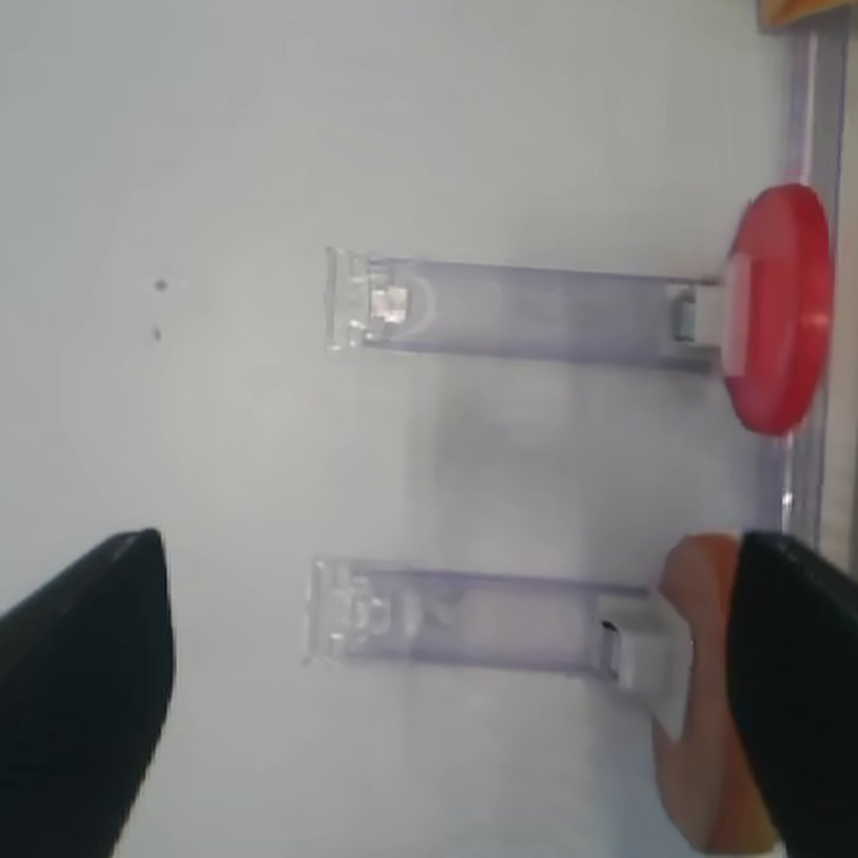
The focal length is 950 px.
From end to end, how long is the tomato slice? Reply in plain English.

About 80 mm.

